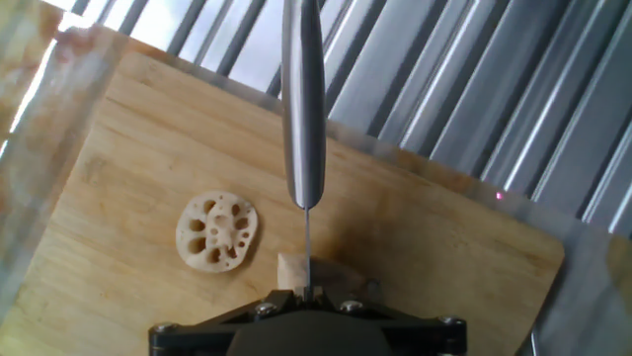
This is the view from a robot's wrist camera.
Measured from the camera, point [528, 74] is 32.6 centimetres away.
The picture puts point [581, 53] at a depth of 32.5 centimetres.
The estimated depth of point [544, 141] from the camera is 32.5 centimetres.
The real-world distance between point [224, 262] and point [163, 233] is approximately 5.0 centimetres.
The distance between the camera and point [98, 204] comes out to 31.5 centimetres.
Point [224, 262] has a depth from the camera of 30.1 centimetres.
Point [163, 233] lies at roughly 31.3 centimetres from the camera.
The camera depth at point [514, 146] is 32.5 centimetres.
